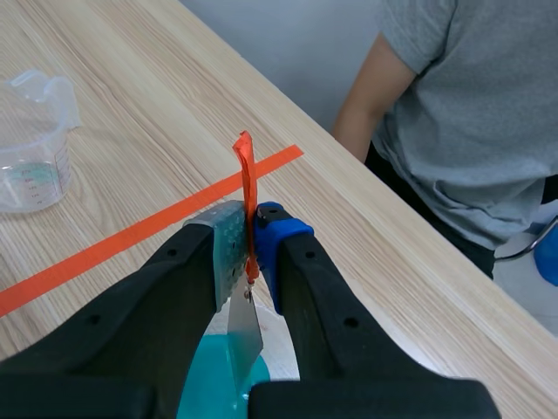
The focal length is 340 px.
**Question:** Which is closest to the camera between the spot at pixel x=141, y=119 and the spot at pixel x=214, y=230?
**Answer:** The spot at pixel x=214, y=230

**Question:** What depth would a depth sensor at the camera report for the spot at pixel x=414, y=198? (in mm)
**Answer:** Approx. 682 mm

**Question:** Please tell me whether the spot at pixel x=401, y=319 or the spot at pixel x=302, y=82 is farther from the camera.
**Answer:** The spot at pixel x=302, y=82

